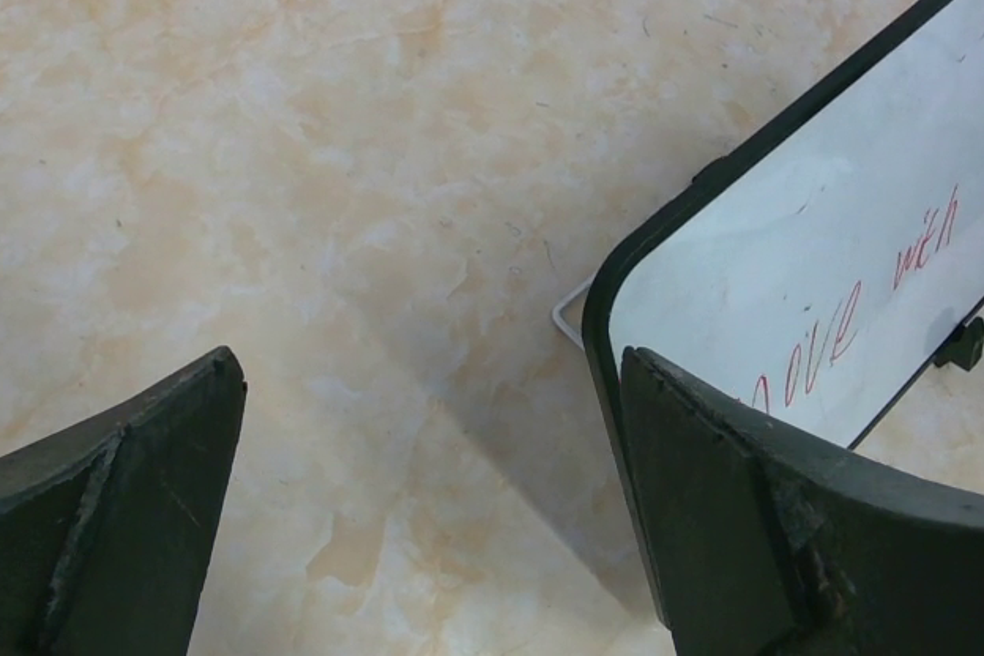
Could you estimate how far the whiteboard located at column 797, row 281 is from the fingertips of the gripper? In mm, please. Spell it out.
One hundred thirty-seven millimetres

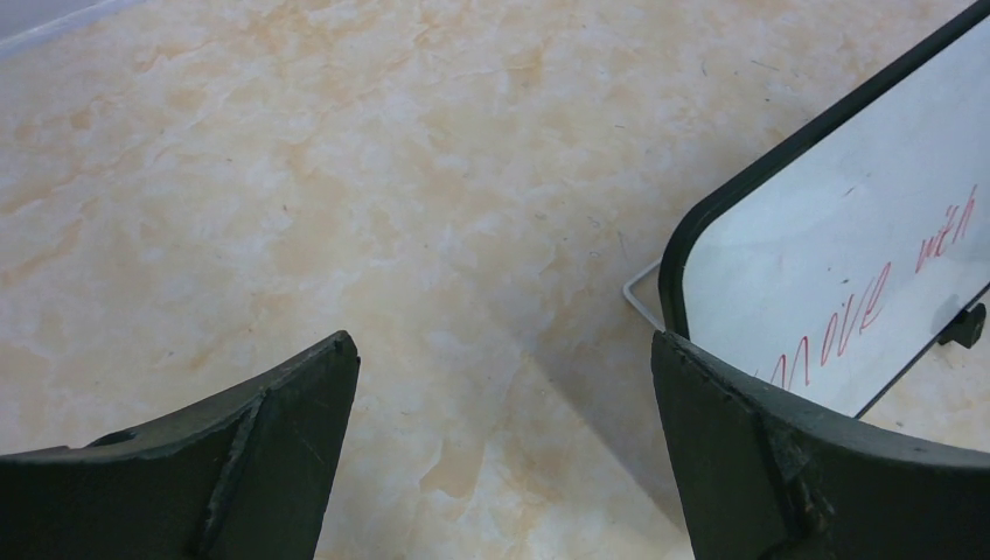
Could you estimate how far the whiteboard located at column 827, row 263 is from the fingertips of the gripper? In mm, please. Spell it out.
One hundred twenty-seven millimetres

